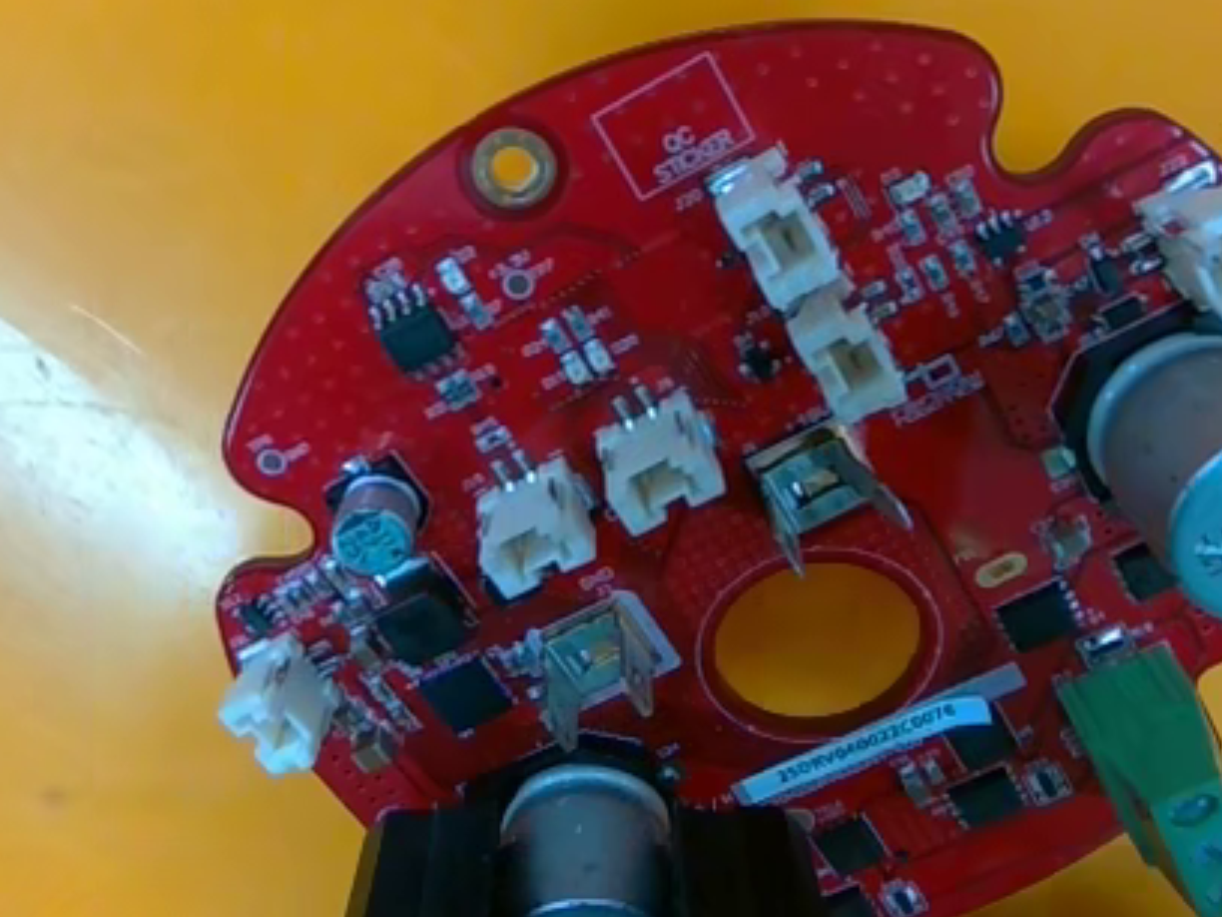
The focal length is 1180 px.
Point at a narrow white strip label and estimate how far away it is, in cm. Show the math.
Pixel: (912, 726)
Edge pixels: (735, 796), (984, 702)
Span in the image = √((984 - 735)² + (796 - 702)²) = 266 px
True span ≈ 2.7 cm
Depth = focal length · true span / span in the image = 1180 · 2.7 / 266 = 12.0 cm
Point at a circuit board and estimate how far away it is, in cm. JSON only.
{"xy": [597, 367], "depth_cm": 10.4}
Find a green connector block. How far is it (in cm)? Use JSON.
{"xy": [1145, 732], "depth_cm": 10.7}
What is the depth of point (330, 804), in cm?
14.5
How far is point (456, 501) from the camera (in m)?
0.109
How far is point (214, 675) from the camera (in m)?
0.141
